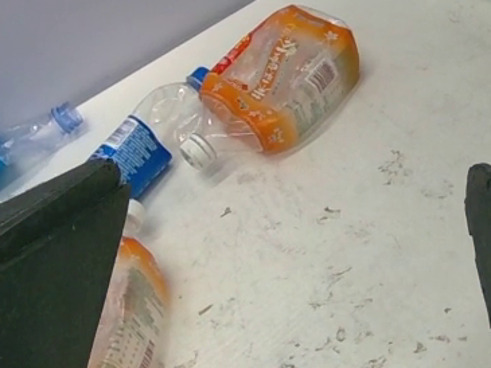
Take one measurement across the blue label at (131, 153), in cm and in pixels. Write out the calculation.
Physical size ≈ 5.7 cm
Endpoints: (111, 134), (156, 177)
Size in the image = √((156 - 111)² + (177 - 134)²) = 62 px
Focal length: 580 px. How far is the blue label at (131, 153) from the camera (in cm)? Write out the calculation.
Distance = focal length · physical size / size in the image = 580 · 5.7 / 62 = 53.3 cm
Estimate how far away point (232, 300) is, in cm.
45.2
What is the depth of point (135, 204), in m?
0.500
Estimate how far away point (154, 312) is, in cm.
42.8
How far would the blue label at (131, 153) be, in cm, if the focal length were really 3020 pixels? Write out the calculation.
Distance = focal length · physical size / size in the image = 3020 · 5.7 / 62 = 277.6 cm
